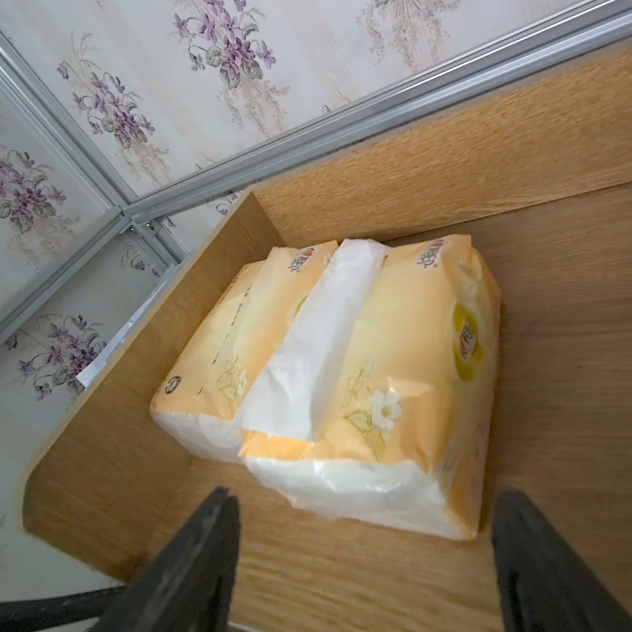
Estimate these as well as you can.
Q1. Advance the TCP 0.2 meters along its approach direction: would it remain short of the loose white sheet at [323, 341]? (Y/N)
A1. N.

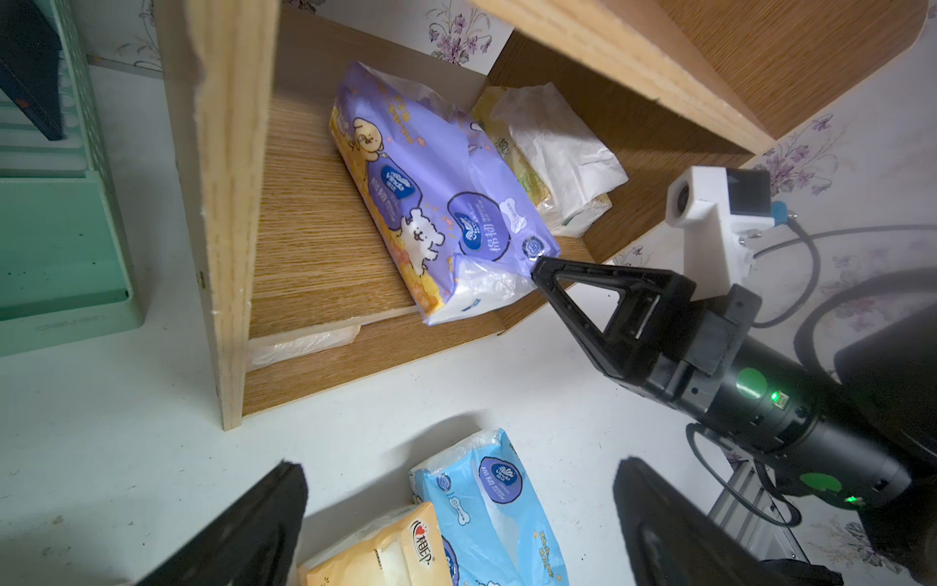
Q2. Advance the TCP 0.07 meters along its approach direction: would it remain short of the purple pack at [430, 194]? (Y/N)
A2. Y.

